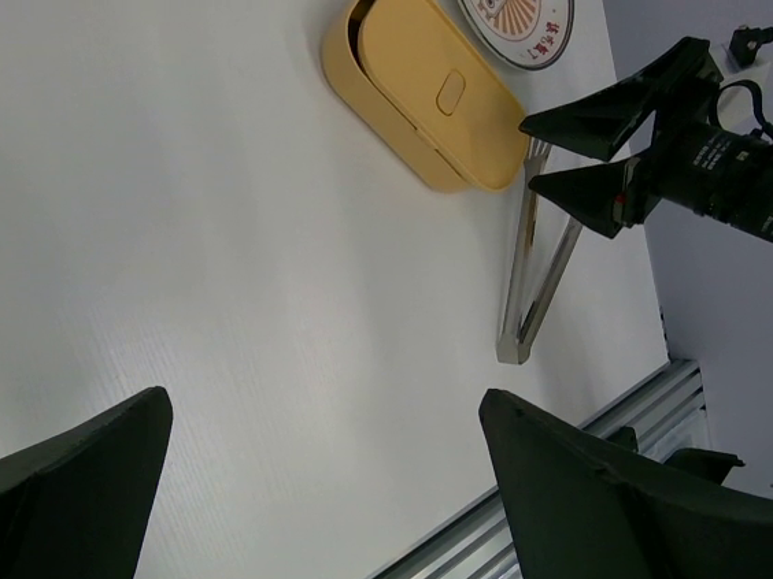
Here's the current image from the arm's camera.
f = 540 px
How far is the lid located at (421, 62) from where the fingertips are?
~374 mm
